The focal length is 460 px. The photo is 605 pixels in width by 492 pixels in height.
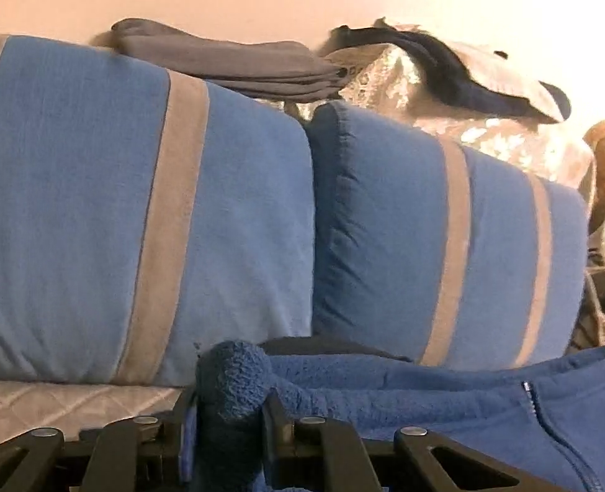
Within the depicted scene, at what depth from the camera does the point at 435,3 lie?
0.818 meters

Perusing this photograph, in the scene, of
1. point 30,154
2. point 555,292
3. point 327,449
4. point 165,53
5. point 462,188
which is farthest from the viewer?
point 555,292

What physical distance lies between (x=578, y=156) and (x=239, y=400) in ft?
3.299

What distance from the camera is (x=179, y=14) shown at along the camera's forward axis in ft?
2.148

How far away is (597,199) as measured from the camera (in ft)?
3.280

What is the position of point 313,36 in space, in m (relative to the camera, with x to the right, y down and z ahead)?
(0.029, -0.369, 0.749)

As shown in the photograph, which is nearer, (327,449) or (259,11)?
(327,449)

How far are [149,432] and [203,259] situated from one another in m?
0.329

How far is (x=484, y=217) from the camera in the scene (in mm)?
600

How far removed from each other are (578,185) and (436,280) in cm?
59.4

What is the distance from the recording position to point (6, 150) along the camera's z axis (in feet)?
1.012

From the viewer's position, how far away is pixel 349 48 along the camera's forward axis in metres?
0.707

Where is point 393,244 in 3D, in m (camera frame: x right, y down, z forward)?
(0.107, -0.003, 0.533)

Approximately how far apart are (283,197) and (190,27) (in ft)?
1.286

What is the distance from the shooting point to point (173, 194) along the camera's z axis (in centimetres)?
39.7

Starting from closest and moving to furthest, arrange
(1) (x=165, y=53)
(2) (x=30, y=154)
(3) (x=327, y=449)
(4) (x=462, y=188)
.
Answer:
(3) (x=327, y=449) < (2) (x=30, y=154) < (1) (x=165, y=53) < (4) (x=462, y=188)

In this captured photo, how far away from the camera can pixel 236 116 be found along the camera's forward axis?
1.481 feet

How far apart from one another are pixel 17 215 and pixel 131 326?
0.467 feet

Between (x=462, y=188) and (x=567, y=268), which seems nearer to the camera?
(x=462, y=188)

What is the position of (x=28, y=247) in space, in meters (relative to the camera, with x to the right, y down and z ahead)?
(-0.219, -0.003, 0.323)

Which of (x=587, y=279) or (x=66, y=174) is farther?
(x=587, y=279)

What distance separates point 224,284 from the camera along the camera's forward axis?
1.403ft

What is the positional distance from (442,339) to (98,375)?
0.425 meters
